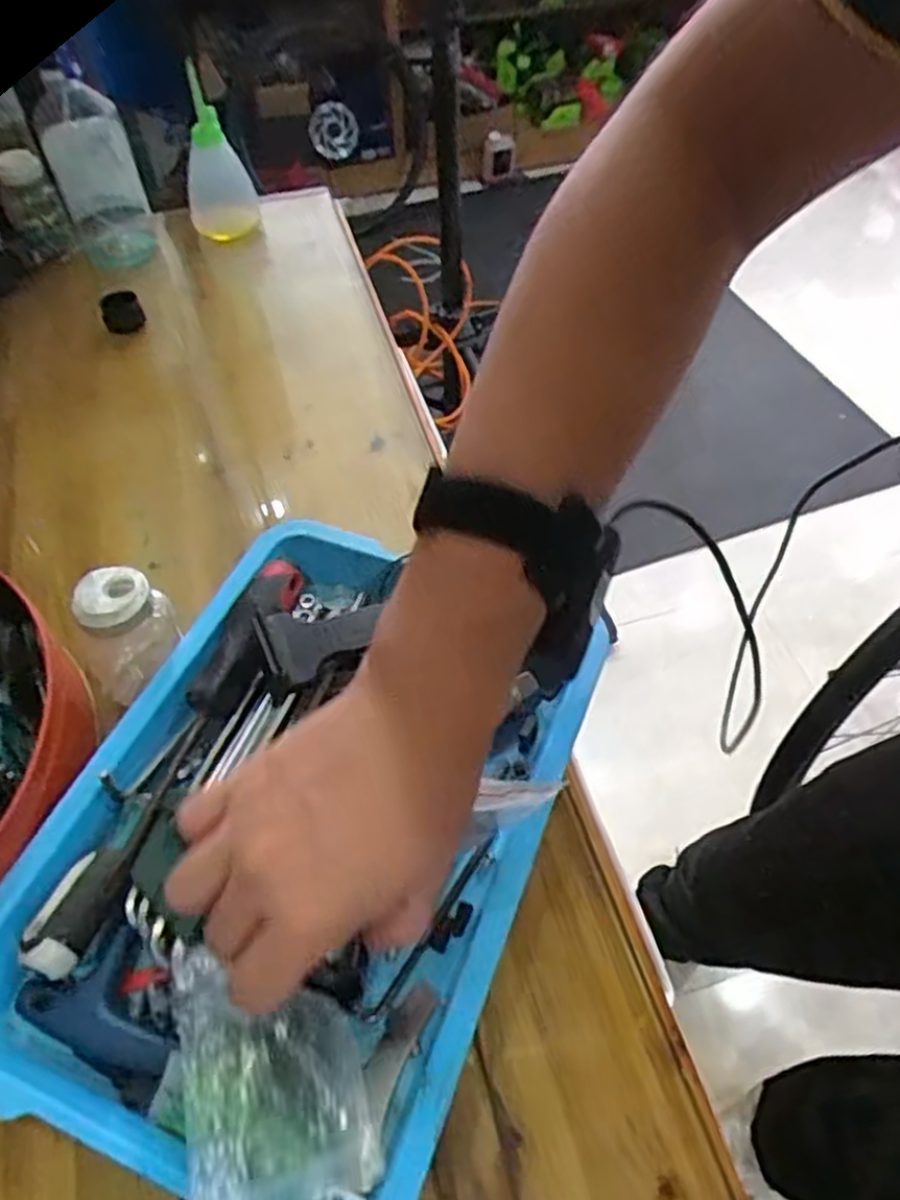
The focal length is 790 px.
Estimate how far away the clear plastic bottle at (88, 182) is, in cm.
69.3
